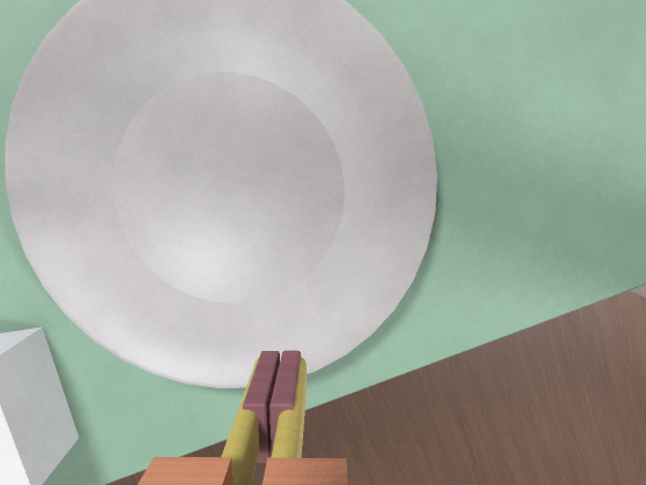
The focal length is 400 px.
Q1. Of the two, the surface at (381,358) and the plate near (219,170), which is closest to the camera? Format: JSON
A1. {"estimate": "plate near (219,170)"}

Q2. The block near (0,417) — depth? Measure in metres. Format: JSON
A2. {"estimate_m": 0.226}

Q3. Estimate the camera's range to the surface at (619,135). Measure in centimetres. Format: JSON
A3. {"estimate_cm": 25.9}

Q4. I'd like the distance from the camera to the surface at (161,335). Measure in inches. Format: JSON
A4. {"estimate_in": 10.2}

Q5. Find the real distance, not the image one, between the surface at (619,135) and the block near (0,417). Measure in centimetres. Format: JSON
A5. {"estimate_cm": 41.6}

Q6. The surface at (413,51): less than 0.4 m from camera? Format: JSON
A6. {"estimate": true}

